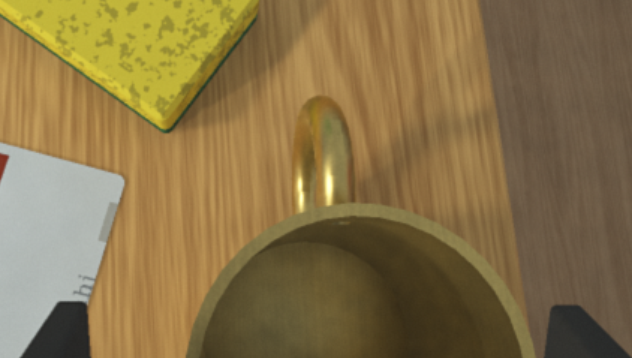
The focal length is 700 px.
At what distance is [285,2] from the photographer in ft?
0.904

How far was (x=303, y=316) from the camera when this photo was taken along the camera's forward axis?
25.4 cm

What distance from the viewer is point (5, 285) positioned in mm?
244

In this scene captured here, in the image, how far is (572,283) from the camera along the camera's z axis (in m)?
1.081

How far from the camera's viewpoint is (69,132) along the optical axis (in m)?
0.256

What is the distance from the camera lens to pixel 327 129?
18.2 centimetres

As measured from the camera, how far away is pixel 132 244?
25.3cm

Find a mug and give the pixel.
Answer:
(358,349)

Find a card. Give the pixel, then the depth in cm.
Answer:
(12, 264), 24.5 cm

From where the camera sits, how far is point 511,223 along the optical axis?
275mm
